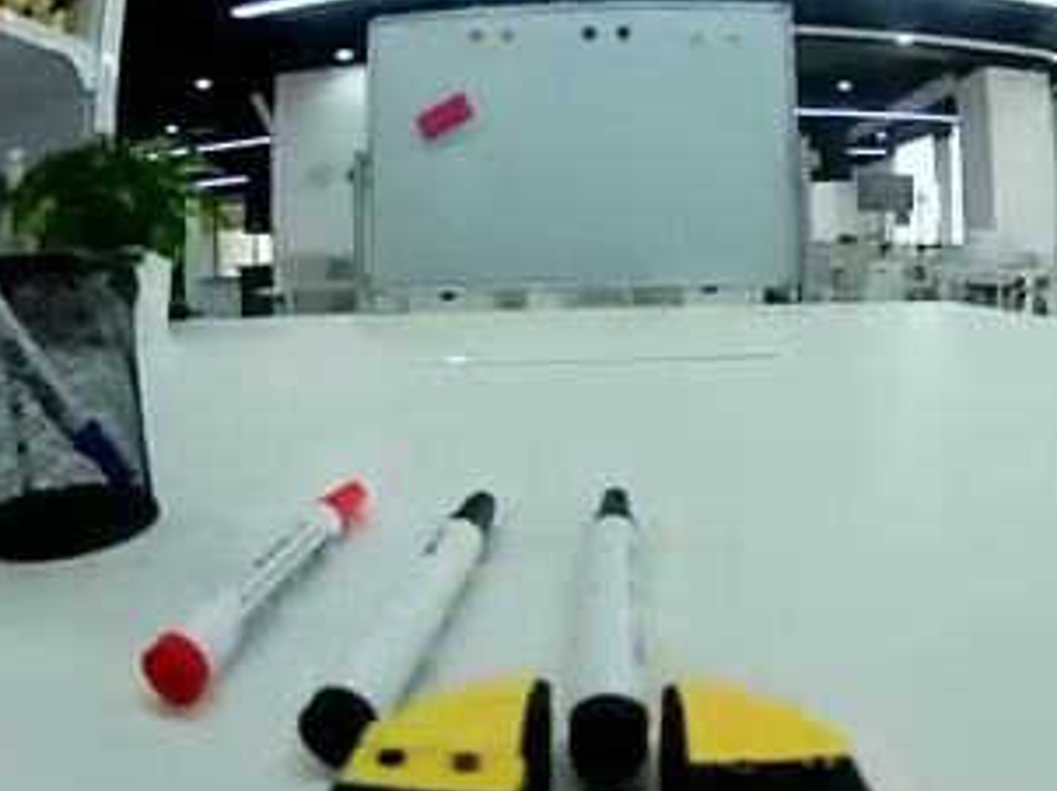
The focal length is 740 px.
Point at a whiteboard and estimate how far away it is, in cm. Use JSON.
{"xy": [628, 152], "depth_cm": 144.3}
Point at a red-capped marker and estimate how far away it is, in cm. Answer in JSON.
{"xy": [201, 645], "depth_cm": 12.5}
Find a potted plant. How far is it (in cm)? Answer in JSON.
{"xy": [99, 197], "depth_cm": 81.6}
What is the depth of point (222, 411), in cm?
42.6
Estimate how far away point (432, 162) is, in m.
1.451
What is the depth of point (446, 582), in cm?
16.8
